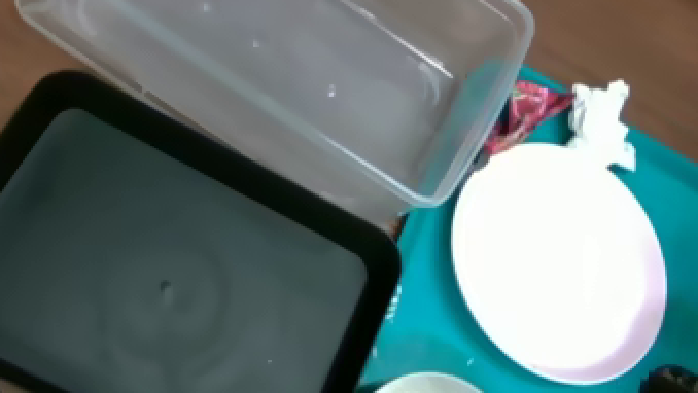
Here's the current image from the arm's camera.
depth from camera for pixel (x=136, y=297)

around 0.431 metres

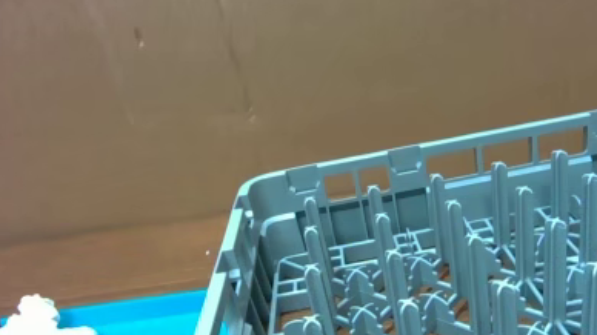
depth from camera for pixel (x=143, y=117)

around 0.633 metres

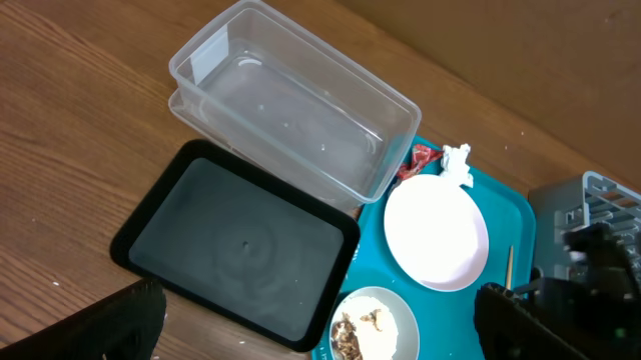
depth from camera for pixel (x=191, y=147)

around 0.448 metres

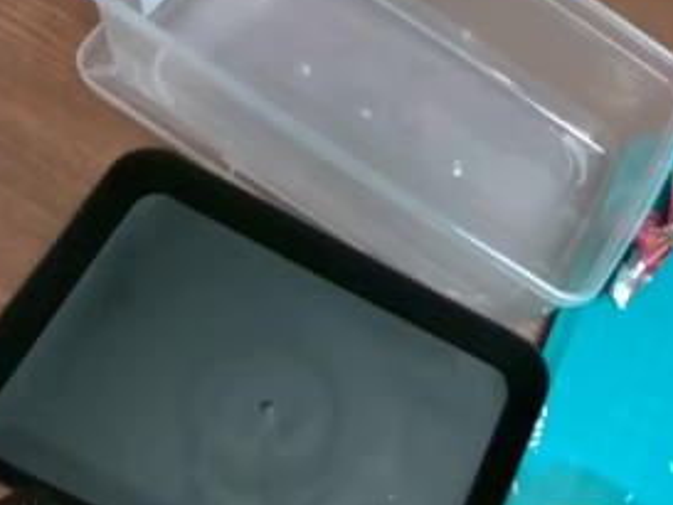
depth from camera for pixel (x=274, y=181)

around 0.474 metres

